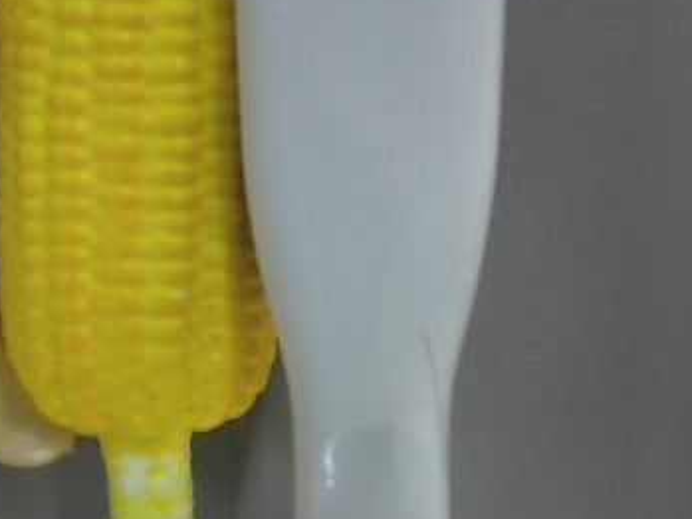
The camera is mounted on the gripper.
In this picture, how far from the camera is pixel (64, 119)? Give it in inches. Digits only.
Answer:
5.4
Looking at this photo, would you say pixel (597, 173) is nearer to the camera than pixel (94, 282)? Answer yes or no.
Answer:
No
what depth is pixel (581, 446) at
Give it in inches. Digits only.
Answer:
8.5
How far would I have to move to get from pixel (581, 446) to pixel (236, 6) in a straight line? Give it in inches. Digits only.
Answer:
5.3
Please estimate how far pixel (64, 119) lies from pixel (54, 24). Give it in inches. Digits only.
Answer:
0.6
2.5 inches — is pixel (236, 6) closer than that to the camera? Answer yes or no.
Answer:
No
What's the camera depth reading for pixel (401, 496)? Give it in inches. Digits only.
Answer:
5.0
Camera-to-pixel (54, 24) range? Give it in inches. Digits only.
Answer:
5.3
